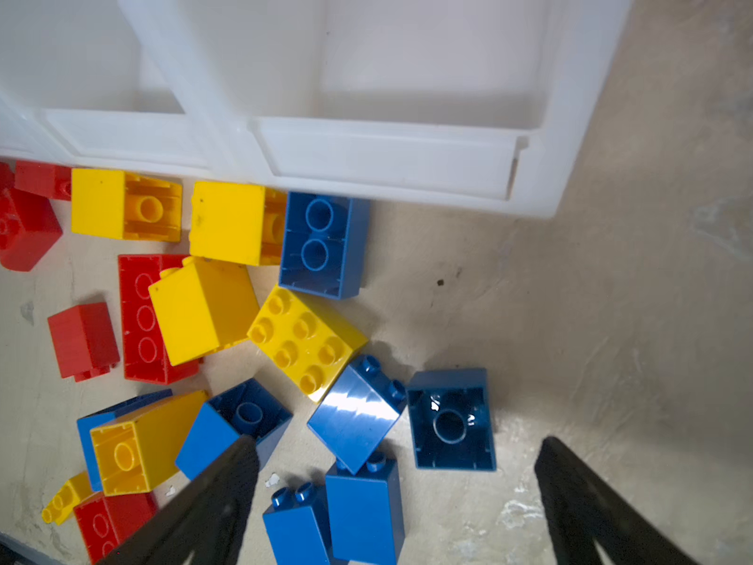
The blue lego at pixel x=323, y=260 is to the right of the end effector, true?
nope
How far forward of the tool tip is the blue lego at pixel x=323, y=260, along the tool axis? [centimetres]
7.3
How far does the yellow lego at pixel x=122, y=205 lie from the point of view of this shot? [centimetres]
16.0
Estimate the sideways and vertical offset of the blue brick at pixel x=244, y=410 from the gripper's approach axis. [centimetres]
8.2 left; 4.4 down
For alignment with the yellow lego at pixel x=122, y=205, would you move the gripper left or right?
left
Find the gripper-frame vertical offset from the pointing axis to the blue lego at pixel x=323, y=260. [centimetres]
3.0 up
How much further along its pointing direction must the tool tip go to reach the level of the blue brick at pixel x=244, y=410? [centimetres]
5.8
